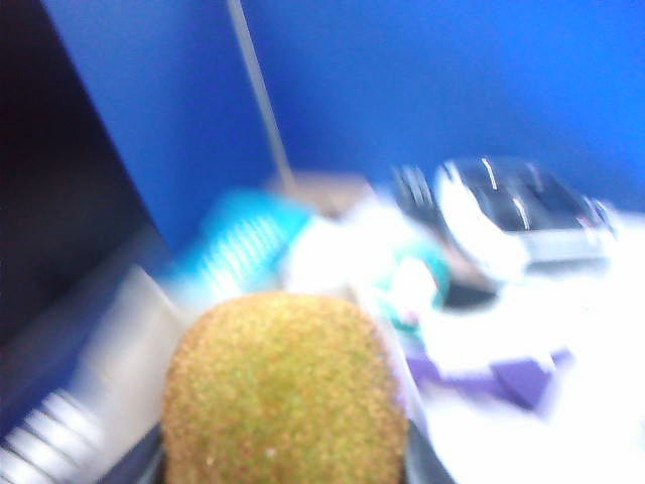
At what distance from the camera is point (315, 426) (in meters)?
0.077

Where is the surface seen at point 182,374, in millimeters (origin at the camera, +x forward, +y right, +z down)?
(85, -28, 24)

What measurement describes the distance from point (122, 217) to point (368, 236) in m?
0.351

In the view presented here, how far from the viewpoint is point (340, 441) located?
77 millimetres

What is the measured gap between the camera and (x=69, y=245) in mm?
351

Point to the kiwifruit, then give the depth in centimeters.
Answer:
(282, 393), 7.9 centimeters

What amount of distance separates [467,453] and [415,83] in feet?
1.483

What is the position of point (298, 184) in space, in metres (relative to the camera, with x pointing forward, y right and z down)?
(0.823, -0.058, -0.107)

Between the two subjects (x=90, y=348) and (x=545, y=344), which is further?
(x=90, y=348)

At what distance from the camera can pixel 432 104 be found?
62.2cm

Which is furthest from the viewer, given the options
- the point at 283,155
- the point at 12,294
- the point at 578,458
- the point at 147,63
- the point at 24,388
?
the point at 283,155

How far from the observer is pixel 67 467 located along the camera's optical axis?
40.0 cm

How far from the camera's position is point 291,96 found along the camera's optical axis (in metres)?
0.725

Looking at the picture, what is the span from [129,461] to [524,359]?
425 mm

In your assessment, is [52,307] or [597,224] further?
[597,224]

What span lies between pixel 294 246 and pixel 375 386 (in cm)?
57.9

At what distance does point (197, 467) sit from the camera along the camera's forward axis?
77mm

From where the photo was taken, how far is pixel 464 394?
1.412ft
